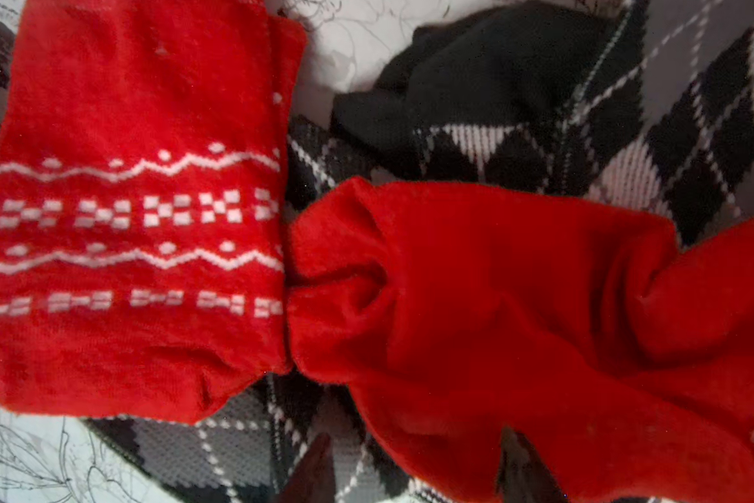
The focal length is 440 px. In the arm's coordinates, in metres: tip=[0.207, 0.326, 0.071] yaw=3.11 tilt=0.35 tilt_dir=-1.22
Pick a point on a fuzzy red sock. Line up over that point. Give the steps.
Fuzzy red sock: at (116, 294)
Where the gripper would land: (424, 433)
Gap right in the picture ≈ -0.081 m
Gap up in the picture ≈ 0.028 m
Picture right, in the arm's axes = (cos(yaw), sin(yaw)) = (cos(3.11), sin(3.11)) = (-1.000, 0.032)
Picture up, in the arm's axes = (-sin(yaw), cos(yaw)) = (-0.032, -1.000)
Move = gap right * picture right + gap up * picture up = -0.081 * (-1.000, 0.032) + 0.028 * (-0.032, -1.000) = (0.080, -0.031) m
New position = tip + move = (0.207, 0.326) + (0.080, -0.031) = (0.287, 0.295) m
Distance to move = sqrt(0.080^2 + (-0.031)^2) = 0.086 m
Lined up before moving (within 0.02 m)? 0.086 >= 0.02, so no
